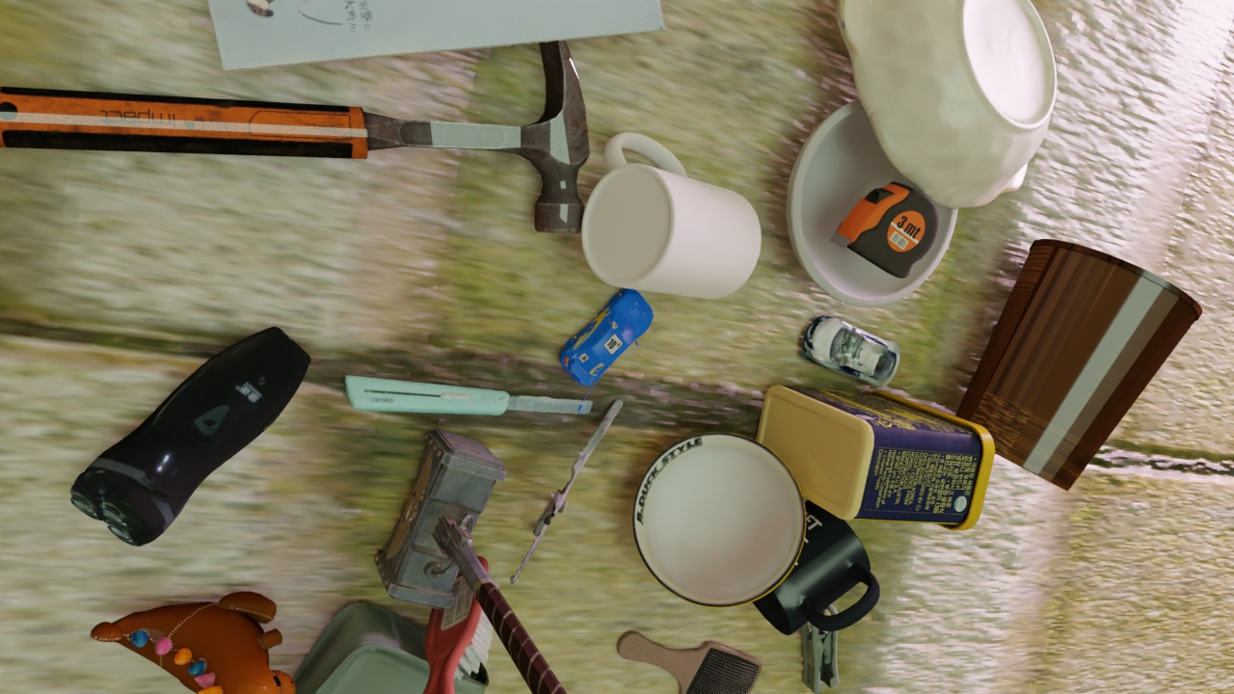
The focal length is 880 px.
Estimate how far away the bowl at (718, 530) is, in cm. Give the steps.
Edge pixels: (632, 520), (805, 520)
Physical size parallel to the image plane ≈ 12.2 cm
Size in pixels = 805 - 632 = 173 px
Depth = focal length × physical size / size in pixels = 880 × 12.2 / 173 = 62.1 cm
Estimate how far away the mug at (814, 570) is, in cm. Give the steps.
Edge pixels: (844, 520), (785, 634)
Physical size parallel to the image plane ≈ 9.5 cm
Size in pixels = √((844 - 785)² + (634 - 520)²) = 128 px
Depth = focal length × physical size / size in pixels = 880 × 9.5 / 128 = 65.3 cm
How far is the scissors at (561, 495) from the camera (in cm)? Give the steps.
Edge pixels: (617, 400), (512, 584)
Physical size parallel to the image plane ≈ 13.3 cm
Size in pixels = √((617 - 512)² + (584 - 400)²) = 212 px
Depth = focal length × physical size / size in pixels = 880 × 13.3 / 212 = 55.2 cm
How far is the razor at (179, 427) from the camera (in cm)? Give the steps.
Edge pixels: (288, 336), (104, 522)
Physical size parallel to the image plane ≈ 14.4 cm
Size in pixels = √((288 - 104)² + (522 - 336)²) = 262 px
Depth = focal length × physical size / size in pixels = 880 × 14.4 / 262 = 48.4 cm
